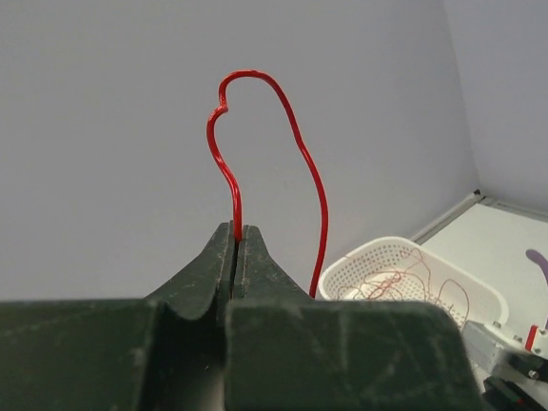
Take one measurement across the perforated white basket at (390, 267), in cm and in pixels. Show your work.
Real size ≈ 33.9 cm
Edges: (336, 262), (503, 298)
Size in the image = √((503 - 336)² + (298 - 262)²) = 171 px
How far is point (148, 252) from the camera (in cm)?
69.2
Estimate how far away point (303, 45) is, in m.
0.721
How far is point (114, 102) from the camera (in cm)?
60.4
